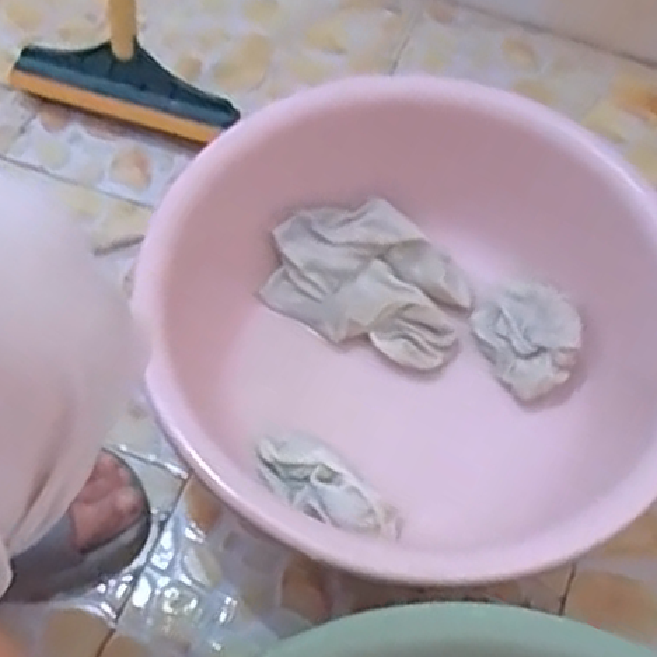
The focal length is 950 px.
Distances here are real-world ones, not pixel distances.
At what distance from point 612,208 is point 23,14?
629mm

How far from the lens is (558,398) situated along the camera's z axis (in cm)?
77.5

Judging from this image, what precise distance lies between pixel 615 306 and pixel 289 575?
32.1cm

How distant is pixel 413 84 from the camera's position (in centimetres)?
77.0

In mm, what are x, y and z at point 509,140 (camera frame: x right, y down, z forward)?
(143, -149, 741)

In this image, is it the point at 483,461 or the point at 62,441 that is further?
the point at 483,461

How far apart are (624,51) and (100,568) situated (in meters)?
0.727

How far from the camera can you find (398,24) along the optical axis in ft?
3.314

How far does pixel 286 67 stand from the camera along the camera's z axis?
3.290ft

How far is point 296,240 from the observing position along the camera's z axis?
2.615 feet

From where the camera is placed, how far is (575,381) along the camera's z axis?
77.1cm

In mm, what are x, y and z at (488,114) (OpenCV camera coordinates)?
(127, -171, 744)

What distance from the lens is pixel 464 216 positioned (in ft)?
2.592

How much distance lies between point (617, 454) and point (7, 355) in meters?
0.559

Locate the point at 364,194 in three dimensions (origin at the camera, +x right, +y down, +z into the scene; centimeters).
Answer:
(3.2, -11.6, 81.2)

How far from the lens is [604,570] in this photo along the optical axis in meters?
0.720

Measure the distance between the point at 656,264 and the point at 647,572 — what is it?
24.1cm

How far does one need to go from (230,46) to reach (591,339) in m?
0.484

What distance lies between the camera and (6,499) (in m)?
0.341
